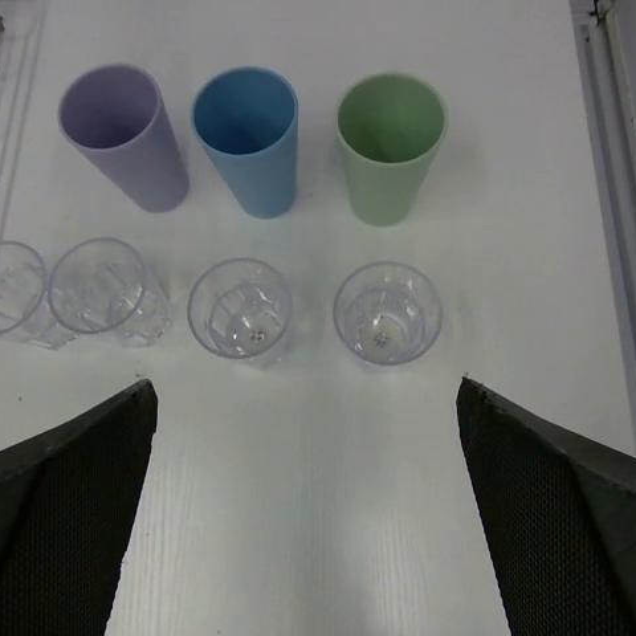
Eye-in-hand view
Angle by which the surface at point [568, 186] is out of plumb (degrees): 90
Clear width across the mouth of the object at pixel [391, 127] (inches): 3
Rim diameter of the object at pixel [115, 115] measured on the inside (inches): 3
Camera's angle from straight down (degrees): 17
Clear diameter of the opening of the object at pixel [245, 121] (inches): 3
